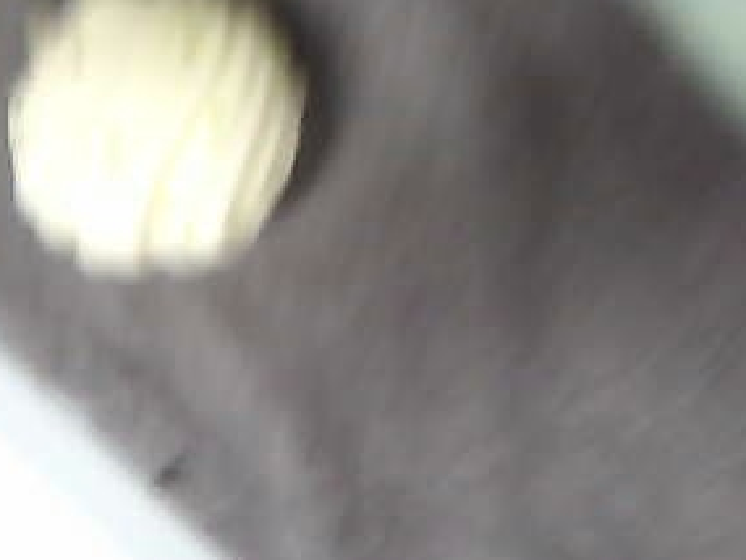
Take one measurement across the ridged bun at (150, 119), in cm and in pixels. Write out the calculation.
Actual size ~ 5.4 cm
Endpoints: (9, 119), (304, 119)
Apparent size = 304 - 9 = 295 px
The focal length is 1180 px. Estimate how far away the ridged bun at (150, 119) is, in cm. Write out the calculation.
Depth = focal length * actual size / apparent size = 1180 * 5.4 / 295 = 21.6 cm
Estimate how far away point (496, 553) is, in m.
0.266
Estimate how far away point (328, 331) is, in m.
0.251
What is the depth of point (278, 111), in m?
0.216
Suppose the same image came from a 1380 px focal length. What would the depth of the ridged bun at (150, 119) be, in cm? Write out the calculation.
Depth = focal length * actual size / apparent size = 1380 * 5.4 / 295 = 25.3 cm
